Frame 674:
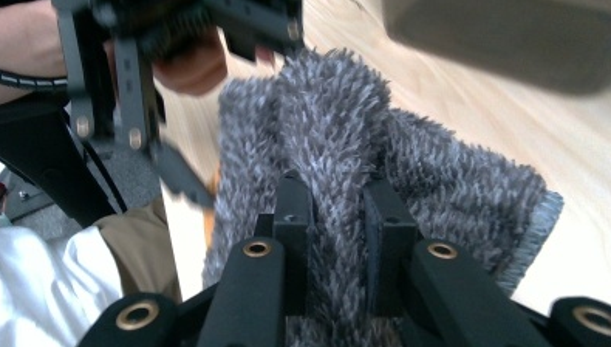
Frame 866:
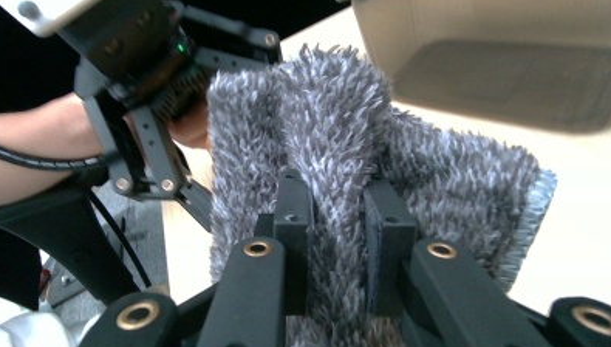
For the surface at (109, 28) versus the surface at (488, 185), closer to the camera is the surface at (488, 185).
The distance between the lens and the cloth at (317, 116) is 9.0 centimeters.
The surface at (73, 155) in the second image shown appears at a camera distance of 30.7 centimeters.
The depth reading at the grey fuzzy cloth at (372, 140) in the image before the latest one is 9.1 centimeters.
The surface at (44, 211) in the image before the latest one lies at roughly 115.7 centimeters from the camera.
